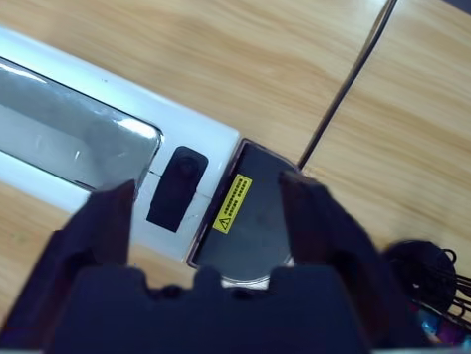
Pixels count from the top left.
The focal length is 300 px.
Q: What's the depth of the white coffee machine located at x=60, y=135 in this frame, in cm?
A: 16.9 cm.
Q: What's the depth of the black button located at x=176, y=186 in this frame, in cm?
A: 16.7 cm.
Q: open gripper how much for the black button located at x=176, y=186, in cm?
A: 2.1 cm.
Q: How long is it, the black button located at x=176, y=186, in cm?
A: 4.8 cm.
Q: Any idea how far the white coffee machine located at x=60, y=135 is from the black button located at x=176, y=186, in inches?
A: 2.9 in.
